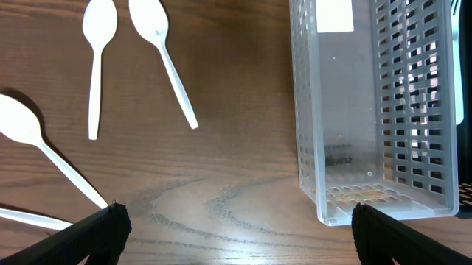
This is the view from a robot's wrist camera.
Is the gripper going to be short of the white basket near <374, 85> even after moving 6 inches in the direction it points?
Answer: Yes.
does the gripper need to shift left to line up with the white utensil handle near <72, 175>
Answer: Yes.
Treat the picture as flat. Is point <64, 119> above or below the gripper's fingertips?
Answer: Above.
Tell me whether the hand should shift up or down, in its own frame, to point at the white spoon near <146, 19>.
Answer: Up.
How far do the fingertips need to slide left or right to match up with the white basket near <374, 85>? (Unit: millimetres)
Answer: 174 millimetres right.
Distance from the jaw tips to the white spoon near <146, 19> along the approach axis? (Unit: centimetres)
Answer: 23.7 centimetres.
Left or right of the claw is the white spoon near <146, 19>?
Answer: Left.
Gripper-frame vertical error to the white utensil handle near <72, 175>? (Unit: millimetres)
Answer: 93 millimetres down.
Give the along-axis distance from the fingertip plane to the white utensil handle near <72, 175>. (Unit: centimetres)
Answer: 15.3 centimetres.
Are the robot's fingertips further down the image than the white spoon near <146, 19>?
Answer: Yes.
